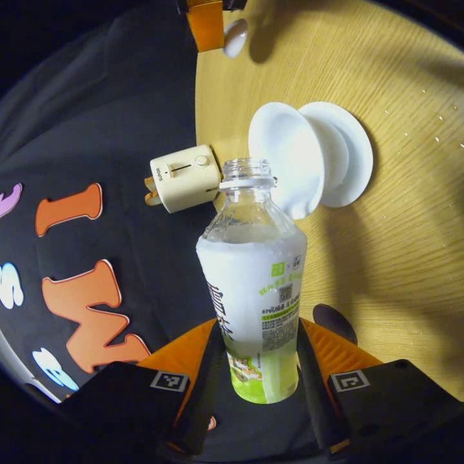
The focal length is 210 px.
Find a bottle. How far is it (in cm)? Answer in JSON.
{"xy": [250, 249], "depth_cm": 8.7}
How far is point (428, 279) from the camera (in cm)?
12.9
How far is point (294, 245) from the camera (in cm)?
9.2
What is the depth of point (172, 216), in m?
0.681
